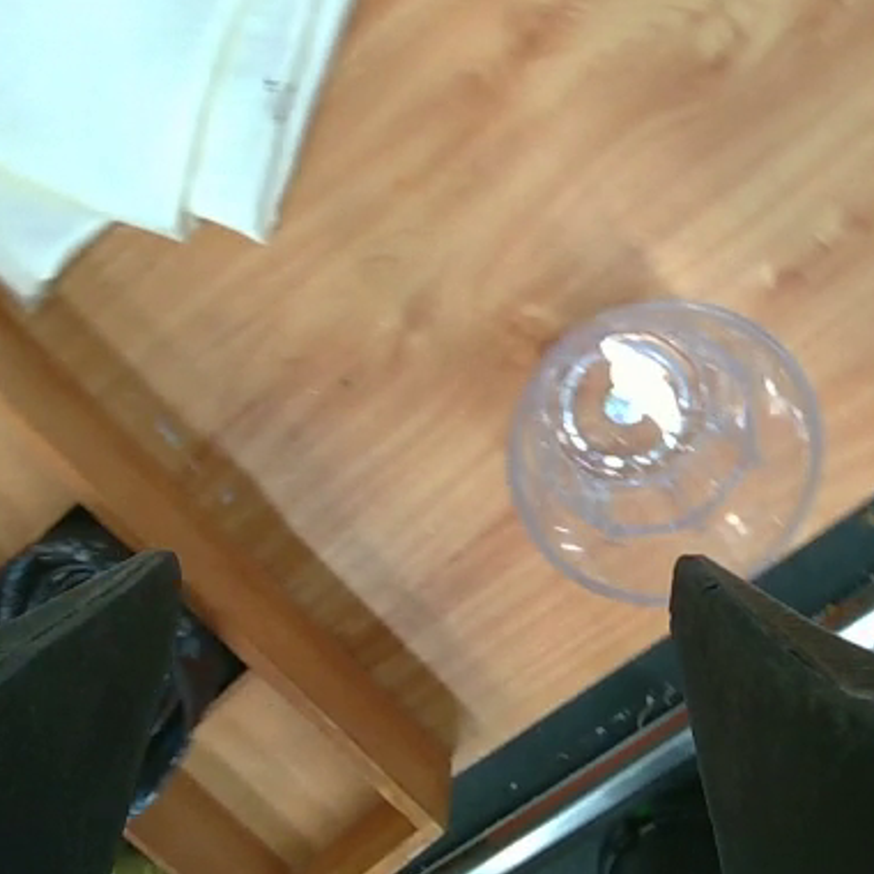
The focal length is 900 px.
[INFO] end effector approach distance the white cloth at pixel (x=40, y=79): 20.8 centimeters.
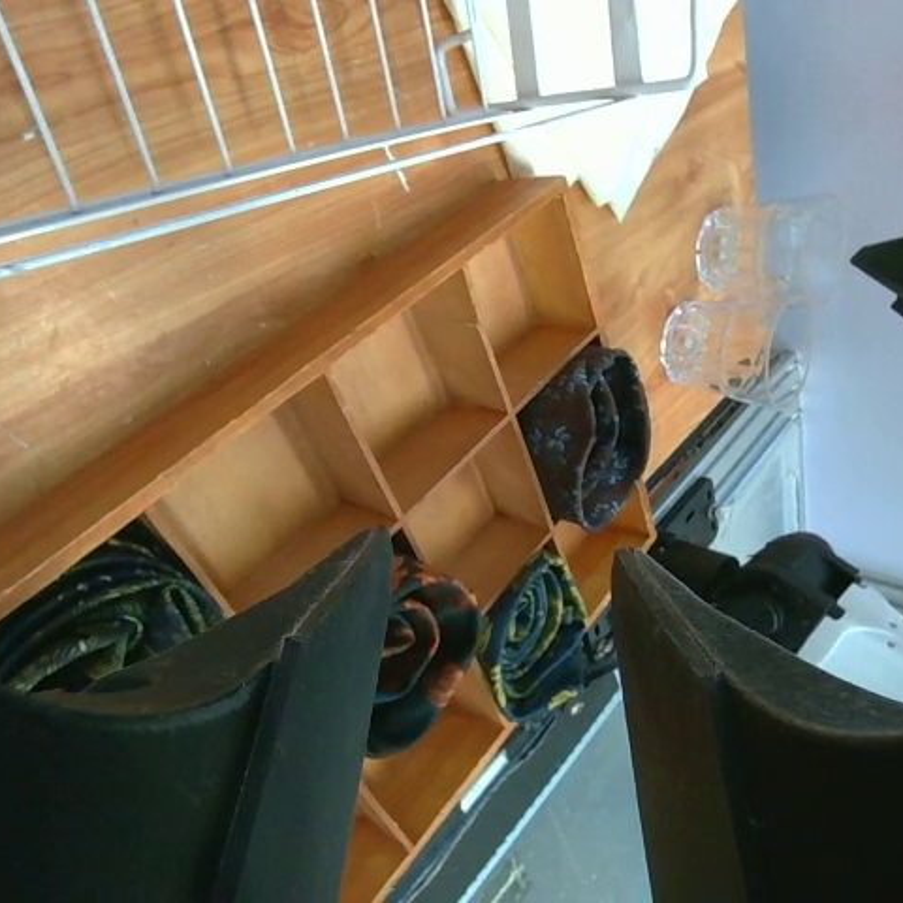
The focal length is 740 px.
[INFO] end effector approach distance the dish rack at pixel (x=66, y=130): 16.1 centimeters.
